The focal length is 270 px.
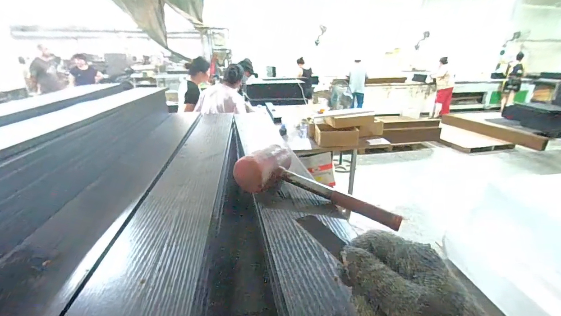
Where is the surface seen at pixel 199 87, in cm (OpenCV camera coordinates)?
(-78.0, -67.7, 259.1)

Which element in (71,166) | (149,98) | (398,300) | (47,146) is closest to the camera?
(398,300)

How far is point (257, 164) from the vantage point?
0.457 m

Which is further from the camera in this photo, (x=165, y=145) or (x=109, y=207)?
(x=165, y=145)

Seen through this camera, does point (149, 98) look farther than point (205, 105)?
No

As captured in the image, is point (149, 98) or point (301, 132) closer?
point (149, 98)

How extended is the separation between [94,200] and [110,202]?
48 millimetres

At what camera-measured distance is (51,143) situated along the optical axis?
1.462 ft

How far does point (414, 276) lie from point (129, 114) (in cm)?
75.2

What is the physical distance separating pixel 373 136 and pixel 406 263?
98.16 inches

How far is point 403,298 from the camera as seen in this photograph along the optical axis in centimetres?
18.5

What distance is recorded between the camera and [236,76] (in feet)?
8.390

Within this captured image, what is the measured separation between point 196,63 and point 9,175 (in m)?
2.387

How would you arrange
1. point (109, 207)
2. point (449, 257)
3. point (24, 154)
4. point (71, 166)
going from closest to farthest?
point (24, 154)
point (71, 166)
point (109, 207)
point (449, 257)

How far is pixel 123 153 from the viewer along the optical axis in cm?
67.1

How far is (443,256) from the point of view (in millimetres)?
2195

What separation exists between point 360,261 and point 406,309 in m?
0.045

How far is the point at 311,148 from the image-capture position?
86.43 inches

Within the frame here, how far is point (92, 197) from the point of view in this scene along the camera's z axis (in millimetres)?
518

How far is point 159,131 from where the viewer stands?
87.3cm

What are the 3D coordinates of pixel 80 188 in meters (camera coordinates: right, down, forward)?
(-0.366, 0.056, 0.496)

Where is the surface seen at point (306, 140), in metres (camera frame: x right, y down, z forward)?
(0.218, -0.147, 2.233)

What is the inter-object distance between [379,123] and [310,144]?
83.1 centimetres
